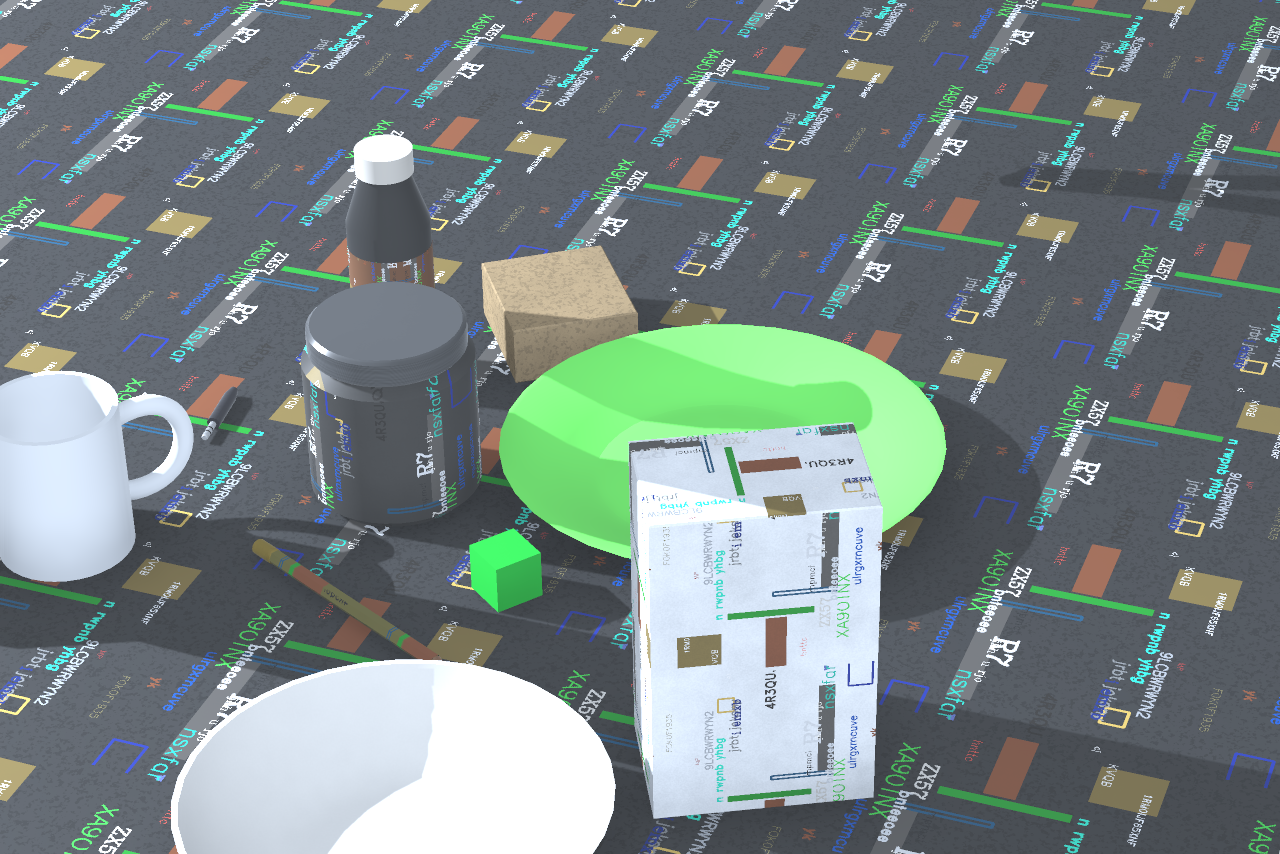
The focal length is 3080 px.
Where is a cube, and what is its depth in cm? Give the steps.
Pixel: (506, 570)
Edge pixels: (493, 536), (519, 603)
Span in the image = sqrt((519 - 493)^2 + (603 - 536)^2) = 72 px
Actual span ≈ 3.4 cm
Distance from the camera = focal length * actual span / span in the image = 3080 * 3.4 / 72 = 145.4 cm
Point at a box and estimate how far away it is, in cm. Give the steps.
Pixel: (554, 307)
Edge pixels: (492, 329), (615, 273)
Span in the image = sqrt((615 - 492)^2 + (329 - 273)^2) = 135 px
Actual span ≈ 7.3 cm
Distance from the camera = focal length * actual span / span in the image = 3080 * 7.3 / 135 = 166.5 cm
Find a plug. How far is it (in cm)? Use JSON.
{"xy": [220, 411], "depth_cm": 159.8}
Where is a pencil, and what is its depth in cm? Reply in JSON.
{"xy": [343, 601], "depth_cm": 145.5}
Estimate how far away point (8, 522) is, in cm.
147.4
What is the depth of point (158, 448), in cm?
158.1
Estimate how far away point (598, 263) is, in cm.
166.9
